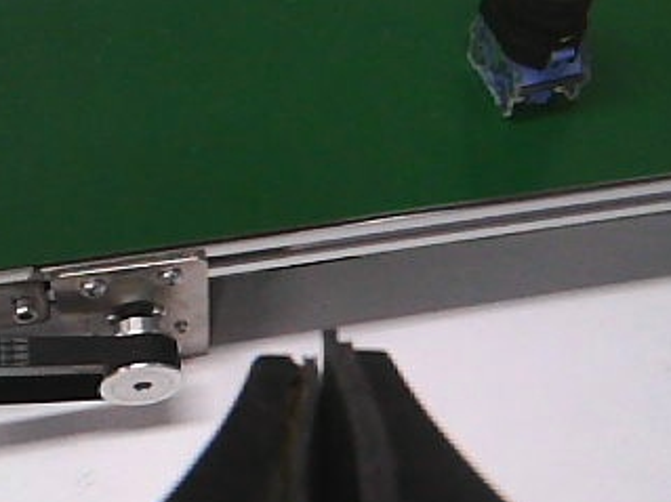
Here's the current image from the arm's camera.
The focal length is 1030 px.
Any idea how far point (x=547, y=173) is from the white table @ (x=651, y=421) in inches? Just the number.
4.1
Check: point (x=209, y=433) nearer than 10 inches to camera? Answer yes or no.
no
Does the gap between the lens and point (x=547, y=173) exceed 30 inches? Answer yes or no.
no
